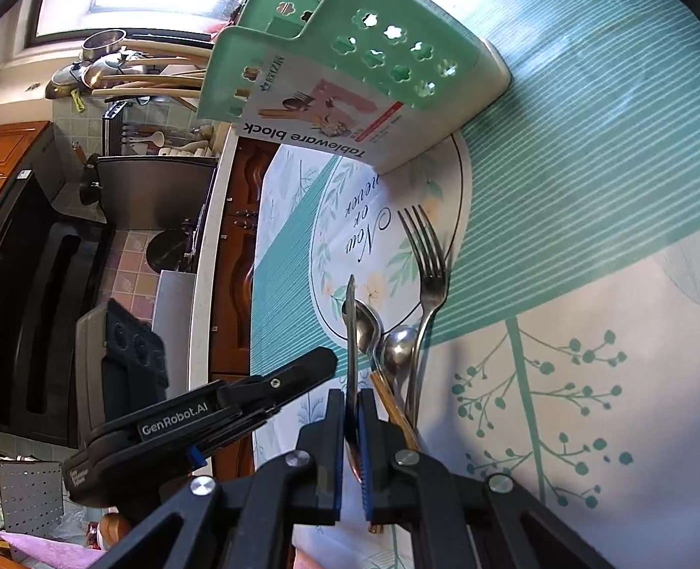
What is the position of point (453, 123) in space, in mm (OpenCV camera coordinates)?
(59, -95, 153)

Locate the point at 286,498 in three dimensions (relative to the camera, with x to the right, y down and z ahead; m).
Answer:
(-0.015, 0.050, 0.058)

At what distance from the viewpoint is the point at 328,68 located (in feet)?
0.400

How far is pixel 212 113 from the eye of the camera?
149 mm

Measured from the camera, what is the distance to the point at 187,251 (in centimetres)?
85.8

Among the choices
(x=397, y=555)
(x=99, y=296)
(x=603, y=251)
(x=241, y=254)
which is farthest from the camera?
(x=99, y=296)

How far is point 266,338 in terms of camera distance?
15.89 inches

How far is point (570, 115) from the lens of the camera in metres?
0.095

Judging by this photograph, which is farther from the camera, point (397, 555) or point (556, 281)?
point (397, 555)

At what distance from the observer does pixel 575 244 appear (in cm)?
9.3

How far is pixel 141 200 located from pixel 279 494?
1196mm

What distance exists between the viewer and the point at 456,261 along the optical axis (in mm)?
147

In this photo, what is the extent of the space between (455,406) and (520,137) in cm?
13.4

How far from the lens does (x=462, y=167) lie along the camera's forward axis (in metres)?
0.151

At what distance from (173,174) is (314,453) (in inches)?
41.64

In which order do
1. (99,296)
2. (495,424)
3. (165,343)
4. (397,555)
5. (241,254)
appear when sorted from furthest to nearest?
(99,296) → (241,254) → (165,343) → (397,555) → (495,424)

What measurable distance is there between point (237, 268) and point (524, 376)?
0.647m

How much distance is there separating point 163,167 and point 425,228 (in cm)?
98.4

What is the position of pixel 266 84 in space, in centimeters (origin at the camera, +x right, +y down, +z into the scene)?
(-4.2, -10.4, 12.8)

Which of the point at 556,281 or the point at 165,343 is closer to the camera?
the point at 556,281

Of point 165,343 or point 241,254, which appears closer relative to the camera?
point 165,343

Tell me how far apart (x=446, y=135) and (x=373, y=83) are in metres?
0.056

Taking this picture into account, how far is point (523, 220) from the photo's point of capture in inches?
4.58
